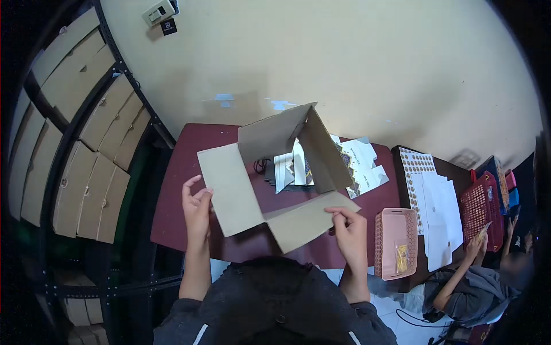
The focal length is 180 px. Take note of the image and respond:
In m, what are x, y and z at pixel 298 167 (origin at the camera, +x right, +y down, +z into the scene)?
(0.085, -0.034, 0.748)

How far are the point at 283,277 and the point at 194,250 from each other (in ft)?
0.624

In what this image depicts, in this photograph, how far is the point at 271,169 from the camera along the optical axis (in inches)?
29.43

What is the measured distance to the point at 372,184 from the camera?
2.560ft

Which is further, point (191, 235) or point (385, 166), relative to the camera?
point (385, 166)

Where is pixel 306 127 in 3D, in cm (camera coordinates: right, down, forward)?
(7.6, -12.9, 46.7)

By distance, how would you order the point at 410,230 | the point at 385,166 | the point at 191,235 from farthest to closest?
the point at 385,166 → the point at 410,230 → the point at 191,235

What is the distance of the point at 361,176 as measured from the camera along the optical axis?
2.604 ft

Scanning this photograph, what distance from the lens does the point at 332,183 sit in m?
0.441

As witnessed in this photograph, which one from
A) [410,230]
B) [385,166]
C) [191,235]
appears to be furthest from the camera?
[385,166]

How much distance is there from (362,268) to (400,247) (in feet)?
1.833

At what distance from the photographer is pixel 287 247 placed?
1.057ft

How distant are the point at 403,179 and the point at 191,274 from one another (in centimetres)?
100.8

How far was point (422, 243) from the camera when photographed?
2.011 ft

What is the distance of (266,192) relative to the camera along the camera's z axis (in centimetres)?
77.9

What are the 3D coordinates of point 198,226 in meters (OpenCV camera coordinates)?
(-0.159, 0.101, 0.311)

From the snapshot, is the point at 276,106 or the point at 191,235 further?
the point at 276,106

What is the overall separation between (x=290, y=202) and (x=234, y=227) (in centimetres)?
44.8

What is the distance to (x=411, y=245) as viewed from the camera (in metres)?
0.623

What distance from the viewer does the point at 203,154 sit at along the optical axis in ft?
1.217

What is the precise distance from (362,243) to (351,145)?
66.2 centimetres

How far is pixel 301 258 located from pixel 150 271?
0.886 meters
